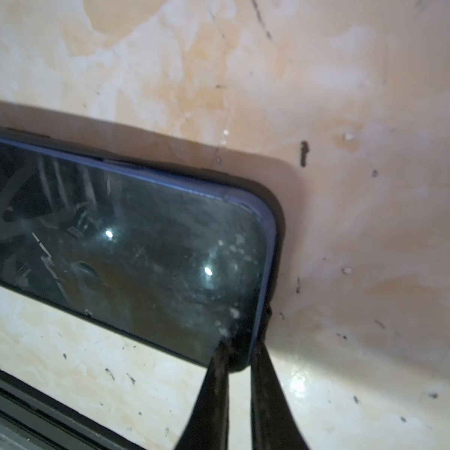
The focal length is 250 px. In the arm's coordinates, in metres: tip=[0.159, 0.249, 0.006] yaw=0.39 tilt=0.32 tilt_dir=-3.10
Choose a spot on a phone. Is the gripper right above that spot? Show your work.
Phone: at (145, 246)
Spot straight below the gripper: (235, 358)
Error right in the picture ≈ -0.032 m
Error up in the picture ≈ 0.040 m
Picture right, in the arm's axes = (cos(yaw), sin(yaw)) = (cos(0.39), sin(0.39)) = (0.925, 0.380)
Picture up, in the arm's axes = (-sin(yaw), cos(yaw)) = (-0.380, 0.925)
Move = error right × picture right + error up × picture up = -0.032 × (0.925, 0.380) + 0.040 × (-0.380, 0.925) = (-0.045, 0.025) m
Goal = tip + move = (0.159, 0.249) + (-0.045, 0.025) = (0.114, 0.274) m
Distance to move = √((-0.045)² + 0.025²) = 0.051 m
Lined up (within 0.02 m)? 0.051 ≥ 0.02, so no
